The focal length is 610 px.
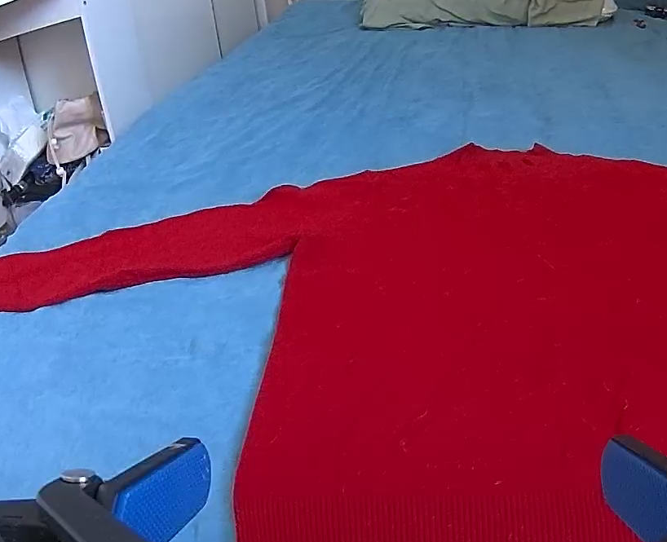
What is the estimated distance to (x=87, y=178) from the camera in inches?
31.89

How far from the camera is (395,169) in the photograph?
0.674 m

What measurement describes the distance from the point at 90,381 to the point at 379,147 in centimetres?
48.0

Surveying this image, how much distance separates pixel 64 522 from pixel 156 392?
1.181 feet

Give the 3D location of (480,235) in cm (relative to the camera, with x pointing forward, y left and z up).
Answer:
(51.8, -13.0, 3.2)

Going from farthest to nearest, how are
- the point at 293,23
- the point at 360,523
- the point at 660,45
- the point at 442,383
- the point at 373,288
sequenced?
1. the point at 293,23
2. the point at 660,45
3. the point at 373,288
4. the point at 442,383
5. the point at 360,523

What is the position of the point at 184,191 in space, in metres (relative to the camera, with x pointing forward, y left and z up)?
(0.736, 0.189, 0.101)

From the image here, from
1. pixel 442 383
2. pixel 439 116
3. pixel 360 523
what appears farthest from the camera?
pixel 439 116

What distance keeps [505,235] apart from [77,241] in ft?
1.562

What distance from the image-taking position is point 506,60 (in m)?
1.035

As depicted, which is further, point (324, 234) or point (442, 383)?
point (324, 234)

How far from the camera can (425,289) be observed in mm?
463

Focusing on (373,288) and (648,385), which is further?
(373,288)

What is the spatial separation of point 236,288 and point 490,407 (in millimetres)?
256

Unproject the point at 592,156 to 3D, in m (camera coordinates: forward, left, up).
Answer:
(0.669, -0.312, 0.143)

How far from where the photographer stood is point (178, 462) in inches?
4.77

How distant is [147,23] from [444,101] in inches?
30.68

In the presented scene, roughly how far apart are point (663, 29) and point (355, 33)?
739 millimetres

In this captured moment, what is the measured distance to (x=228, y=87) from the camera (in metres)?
1.070

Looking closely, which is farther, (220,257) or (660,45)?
(660,45)

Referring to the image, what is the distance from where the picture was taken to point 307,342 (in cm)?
43.3

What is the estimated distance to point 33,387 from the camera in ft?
1.448

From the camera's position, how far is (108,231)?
0.666m
